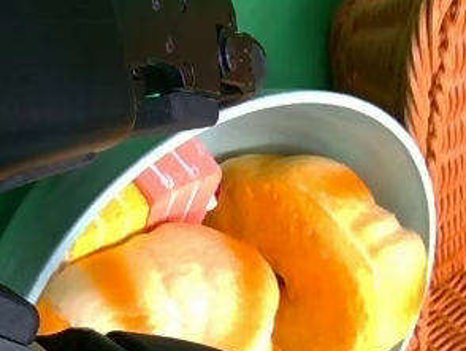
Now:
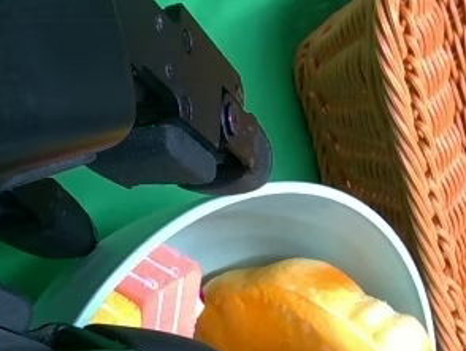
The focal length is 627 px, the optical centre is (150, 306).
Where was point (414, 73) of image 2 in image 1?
[440, 88]
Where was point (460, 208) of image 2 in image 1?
out of view
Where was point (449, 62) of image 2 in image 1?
out of view
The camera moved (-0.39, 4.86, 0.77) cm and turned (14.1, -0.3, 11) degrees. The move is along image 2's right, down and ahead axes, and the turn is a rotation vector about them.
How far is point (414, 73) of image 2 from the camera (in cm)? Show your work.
In image 1: (440, 88)
Lens distortion: small
Corrected for the turn = (440, 88) rotated by (-14.1, 0.3, -11) degrees = (396, 202)
Parallax in y = 202 - 73 = 129 px
Pixels from centre = 202 - 306 = -104 px
Depth = (focal length × move down - pixels from centre × move ahead) / parallax = (627 × 4.86 - (-104) × 0.77) / 129 = (3047.22 - (-80.08)) / 129 = 3127.3 / 129 = 24.2 cm
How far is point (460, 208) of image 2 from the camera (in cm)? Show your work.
In image 1: out of view, so can't triangulate
Depth by eye ≈ 41.4 cm
